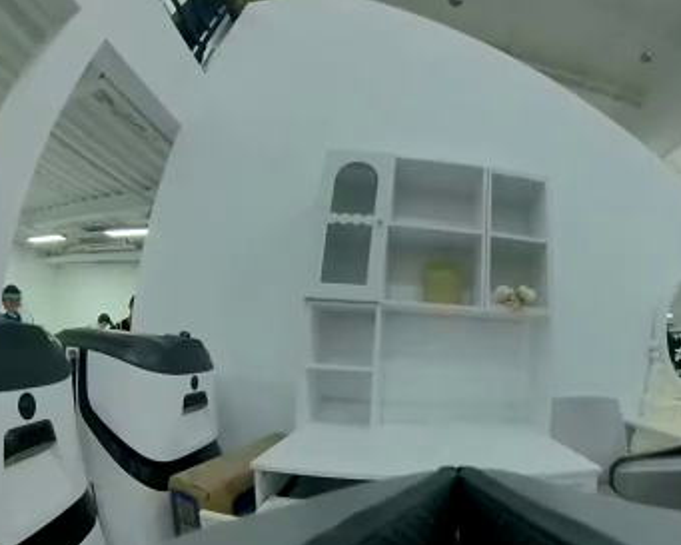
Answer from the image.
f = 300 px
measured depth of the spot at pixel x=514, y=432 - 0.94m
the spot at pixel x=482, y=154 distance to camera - 1.44m
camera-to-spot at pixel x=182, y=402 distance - 1.02m
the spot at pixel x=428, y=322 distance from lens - 1.29m
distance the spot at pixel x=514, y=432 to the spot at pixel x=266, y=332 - 1.18m
